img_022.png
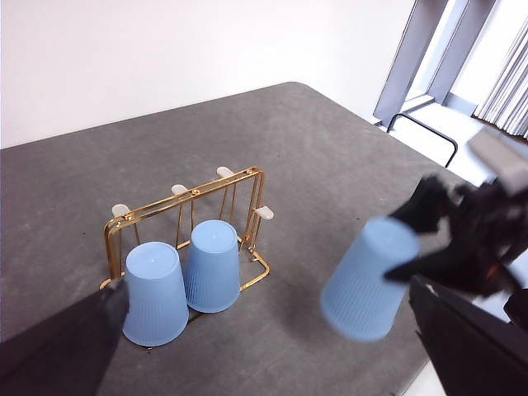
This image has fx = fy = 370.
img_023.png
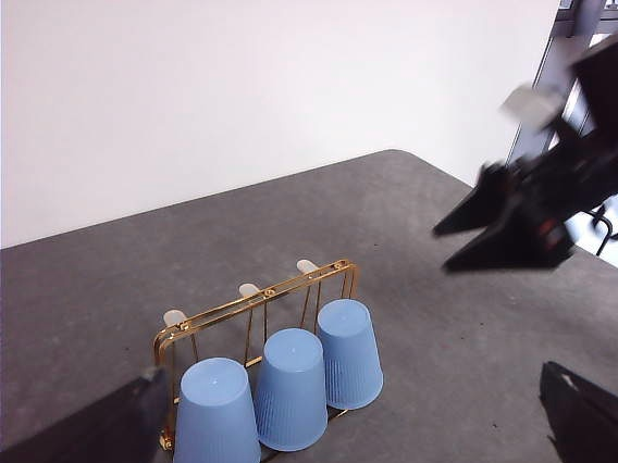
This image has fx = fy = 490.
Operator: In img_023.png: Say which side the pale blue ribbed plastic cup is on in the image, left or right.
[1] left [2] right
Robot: [1] left
